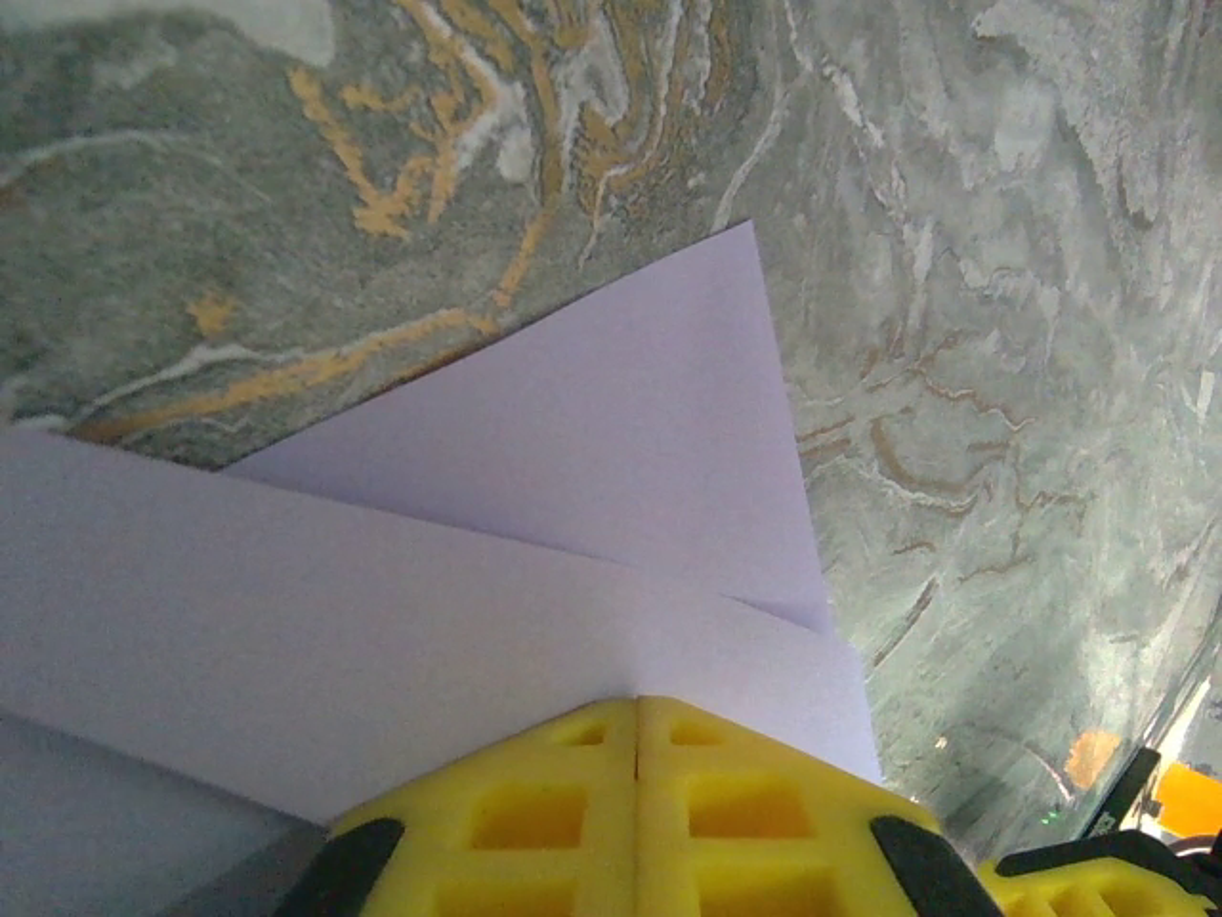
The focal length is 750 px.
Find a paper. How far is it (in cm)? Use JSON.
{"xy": [294, 650], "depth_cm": 6.0}
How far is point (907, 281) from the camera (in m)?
0.115
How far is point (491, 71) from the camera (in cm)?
6.1
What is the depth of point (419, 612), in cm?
6.8
